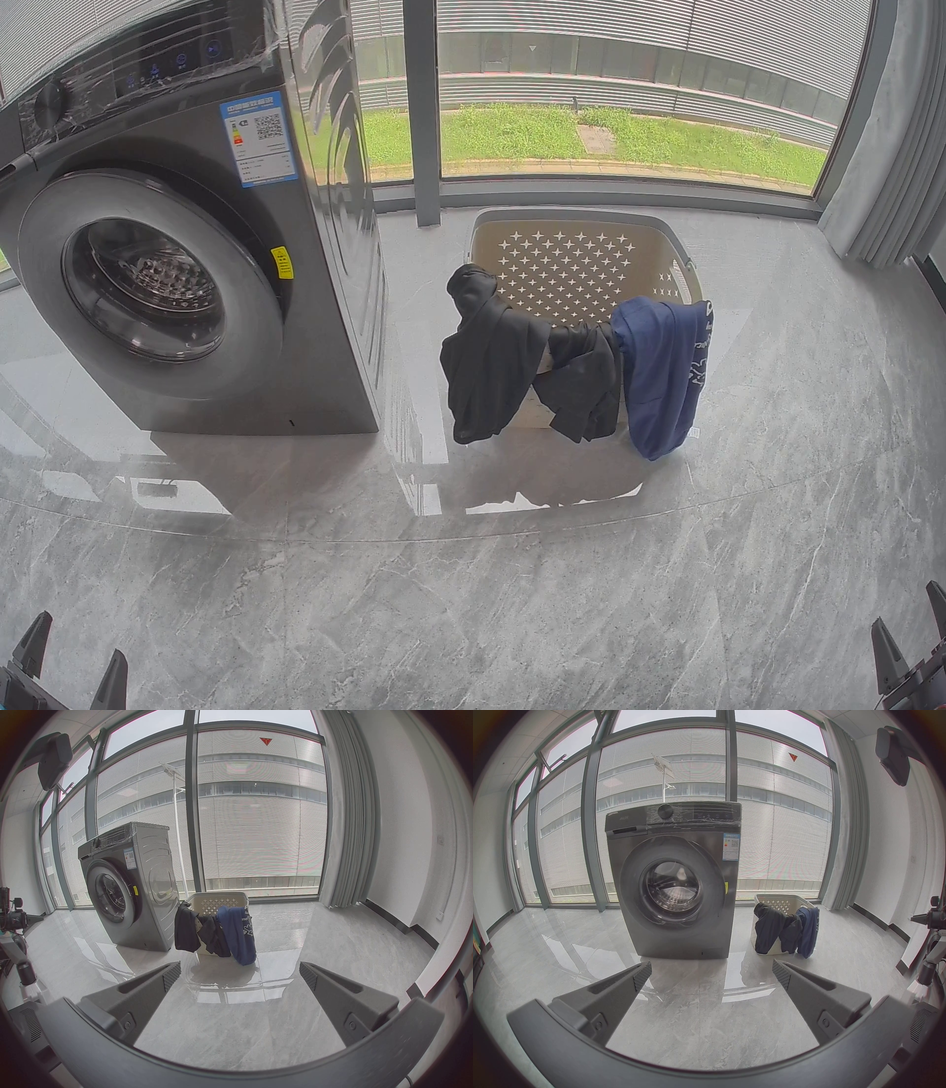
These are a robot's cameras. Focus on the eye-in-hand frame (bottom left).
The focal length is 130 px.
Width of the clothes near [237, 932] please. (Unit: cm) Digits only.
14.8
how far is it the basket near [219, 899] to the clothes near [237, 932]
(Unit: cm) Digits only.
32.3
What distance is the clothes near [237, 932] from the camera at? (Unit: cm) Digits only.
63.1
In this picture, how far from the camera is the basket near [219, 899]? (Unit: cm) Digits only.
88.3
